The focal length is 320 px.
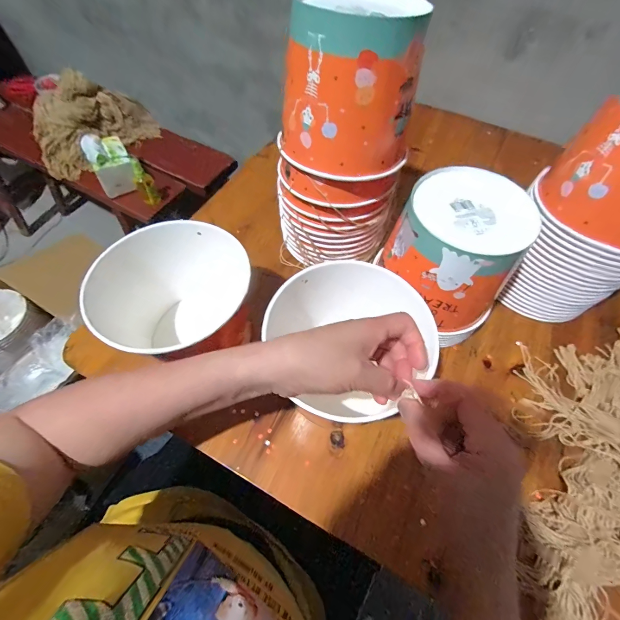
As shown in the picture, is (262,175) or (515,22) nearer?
(262,175)

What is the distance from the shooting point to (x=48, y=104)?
0.855m

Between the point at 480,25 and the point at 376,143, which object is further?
the point at 480,25

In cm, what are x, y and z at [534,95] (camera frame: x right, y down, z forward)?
(47.0, -45.0, 66.2)

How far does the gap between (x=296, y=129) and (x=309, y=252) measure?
16.3cm

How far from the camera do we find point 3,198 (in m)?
1.272

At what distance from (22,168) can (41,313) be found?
95.5cm

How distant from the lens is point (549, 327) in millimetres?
452

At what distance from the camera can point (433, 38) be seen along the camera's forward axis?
2.175ft

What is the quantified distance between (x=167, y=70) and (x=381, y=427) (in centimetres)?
133.4

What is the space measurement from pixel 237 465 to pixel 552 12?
3.026 feet

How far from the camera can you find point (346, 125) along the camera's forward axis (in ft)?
1.042

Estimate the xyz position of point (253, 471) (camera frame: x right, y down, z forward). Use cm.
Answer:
(-6.4, 18.4, 36.0)

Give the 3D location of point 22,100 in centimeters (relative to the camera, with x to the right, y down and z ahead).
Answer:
(-103.2, -75.2, 113.3)

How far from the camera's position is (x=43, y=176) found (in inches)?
53.86

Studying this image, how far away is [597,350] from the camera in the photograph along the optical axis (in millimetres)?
437

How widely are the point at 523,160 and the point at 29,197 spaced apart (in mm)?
1807

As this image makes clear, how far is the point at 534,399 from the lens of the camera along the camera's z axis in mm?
402

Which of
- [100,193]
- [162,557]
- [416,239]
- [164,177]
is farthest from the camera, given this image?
[100,193]

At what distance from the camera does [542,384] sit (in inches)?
16.19

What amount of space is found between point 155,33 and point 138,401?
126.4cm

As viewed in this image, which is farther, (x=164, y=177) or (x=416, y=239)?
(x=164, y=177)

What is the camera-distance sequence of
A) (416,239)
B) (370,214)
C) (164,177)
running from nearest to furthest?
1. (416,239)
2. (370,214)
3. (164,177)
